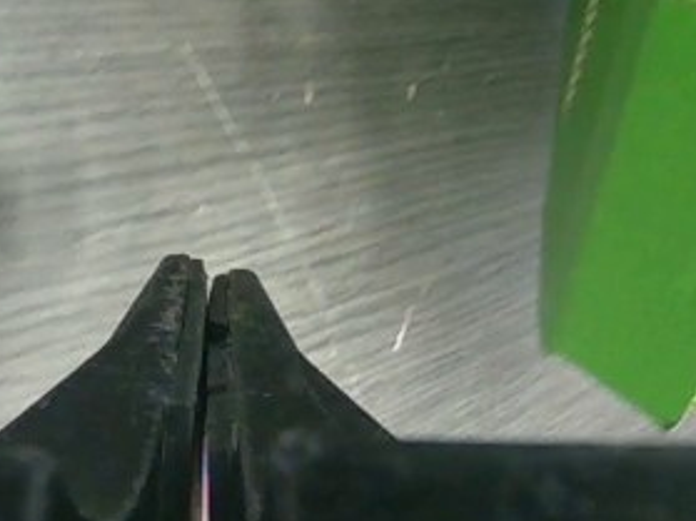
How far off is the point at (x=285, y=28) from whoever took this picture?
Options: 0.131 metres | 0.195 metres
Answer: 0.195 metres
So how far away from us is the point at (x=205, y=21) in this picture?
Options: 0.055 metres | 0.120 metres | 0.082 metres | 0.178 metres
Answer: 0.178 metres
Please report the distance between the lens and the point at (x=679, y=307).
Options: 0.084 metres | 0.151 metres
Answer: 0.151 metres
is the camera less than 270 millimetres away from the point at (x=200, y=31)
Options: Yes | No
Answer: Yes
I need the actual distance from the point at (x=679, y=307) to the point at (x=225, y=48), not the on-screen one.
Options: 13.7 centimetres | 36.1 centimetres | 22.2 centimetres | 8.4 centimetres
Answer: 8.4 centimetres
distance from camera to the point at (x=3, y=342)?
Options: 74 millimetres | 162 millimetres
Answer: 162 millimetres
